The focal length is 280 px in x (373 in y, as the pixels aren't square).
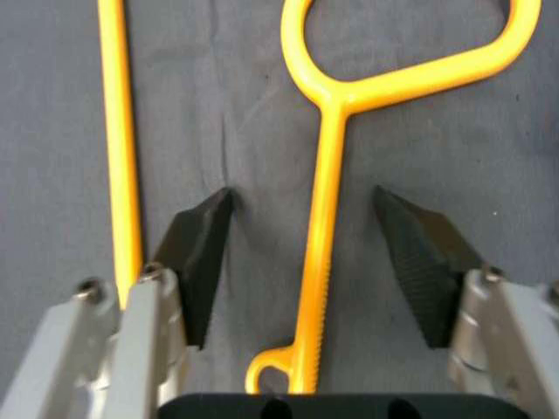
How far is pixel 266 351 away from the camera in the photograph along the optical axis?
15.4 centimetres

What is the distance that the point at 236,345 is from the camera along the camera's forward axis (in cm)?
15.9

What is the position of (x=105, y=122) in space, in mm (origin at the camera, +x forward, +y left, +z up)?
(160, 98, 38)

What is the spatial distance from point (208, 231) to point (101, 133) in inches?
3.97

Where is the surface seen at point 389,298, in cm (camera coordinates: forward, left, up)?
(14.6, -5.8, -3.4)

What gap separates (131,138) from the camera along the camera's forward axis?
0.157m

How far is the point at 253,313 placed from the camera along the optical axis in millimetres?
156

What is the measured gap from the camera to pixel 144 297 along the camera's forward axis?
0.248ft

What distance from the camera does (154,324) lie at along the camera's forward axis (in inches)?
2.77

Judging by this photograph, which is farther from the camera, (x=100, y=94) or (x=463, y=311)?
(x=100, y=94)

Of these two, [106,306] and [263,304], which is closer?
[106,306]

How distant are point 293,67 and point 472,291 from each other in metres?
0.105

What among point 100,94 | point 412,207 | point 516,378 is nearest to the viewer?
point 516,378

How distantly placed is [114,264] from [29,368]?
0.344ft

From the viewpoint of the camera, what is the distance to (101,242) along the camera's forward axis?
16.3cm

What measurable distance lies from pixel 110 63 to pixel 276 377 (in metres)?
0.157

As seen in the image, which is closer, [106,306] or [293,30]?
[106,306]

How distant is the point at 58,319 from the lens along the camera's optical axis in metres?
0.073

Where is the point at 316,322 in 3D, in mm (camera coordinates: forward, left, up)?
(142, -20, -42)

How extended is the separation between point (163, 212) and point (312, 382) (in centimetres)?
10.5

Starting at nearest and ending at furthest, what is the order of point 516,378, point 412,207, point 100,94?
point 516,378 < point 412,207 < point 100,94

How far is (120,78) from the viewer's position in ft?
0.505

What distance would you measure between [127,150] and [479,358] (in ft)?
0.554
